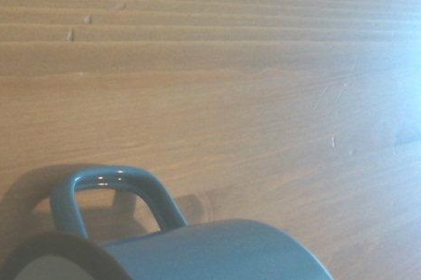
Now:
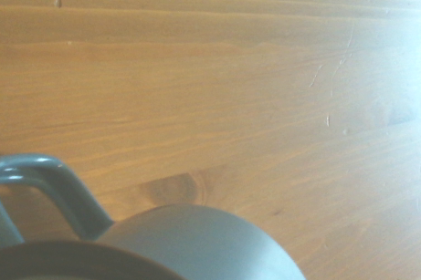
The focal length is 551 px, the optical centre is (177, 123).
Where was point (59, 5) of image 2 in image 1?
[72, 40]
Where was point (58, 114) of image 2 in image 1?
[71, 140]
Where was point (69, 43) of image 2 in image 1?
[81, 74]
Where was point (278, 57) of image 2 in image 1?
[283, 81]
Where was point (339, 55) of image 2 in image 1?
[344, 78]
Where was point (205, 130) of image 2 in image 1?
[210, 153]
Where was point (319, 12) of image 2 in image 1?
[323, 37]
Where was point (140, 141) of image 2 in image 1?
[148, 164]
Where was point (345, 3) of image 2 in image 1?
[349, 27]
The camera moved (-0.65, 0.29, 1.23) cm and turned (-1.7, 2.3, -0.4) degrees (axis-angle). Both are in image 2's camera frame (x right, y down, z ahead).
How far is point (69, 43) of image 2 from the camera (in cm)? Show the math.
Same point in image 1: (81, 74)
Lens distortion: small
Corrected for the turn = (81, 74) rotated by (1.7, -2.3, 0.4) degrees = (58, 56)
Disparity in y = 56 − 43 = 13 px
Pixels from centre = 56 − 123 = -67 px
Depth = (focal length × move down − pixels from centre × move ahead) ÷ disparity = (551 × 0.29 − (-67) × 1.23) ÷ 13 = (159.79 − (-82.41)) ÷ 13 = 242.2 ÷ 13 = 18.6 cm
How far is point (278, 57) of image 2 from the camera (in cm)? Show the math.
Same point in image 1: (283, 81)
Lens distortion: small
Corrected for the turn = (283, 81) rotated by (1.7, -2.3, 0.4) degrees = (261, 66)
Disparity in x = 261 − 278 = -17 px
Pixels from centre = 261 − 177 = 84 px
Depth = (focal length × move right − pixels from centre × move ahead) ÷ disparity = (551 × (-0.65) − 84 × 1.23) ÷ (-17) = (-358.15 − 103.32) ÷ (-17) = -461.47 ÷ (-17) = 27.1 cm
